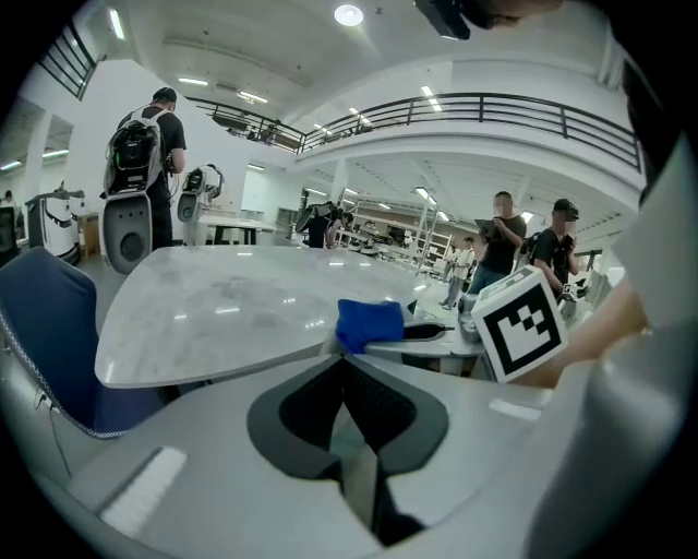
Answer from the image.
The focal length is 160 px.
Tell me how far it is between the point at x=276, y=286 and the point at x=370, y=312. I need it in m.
around 0.282 m

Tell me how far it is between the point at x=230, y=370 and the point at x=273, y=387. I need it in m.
around 0.145 m

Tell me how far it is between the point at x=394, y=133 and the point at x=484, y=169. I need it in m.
around 1.758 m

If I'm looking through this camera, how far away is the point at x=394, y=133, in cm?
around 206.7 cm

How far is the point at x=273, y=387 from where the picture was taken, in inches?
around 2.5 in

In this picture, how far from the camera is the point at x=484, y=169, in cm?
around 211.7 cm

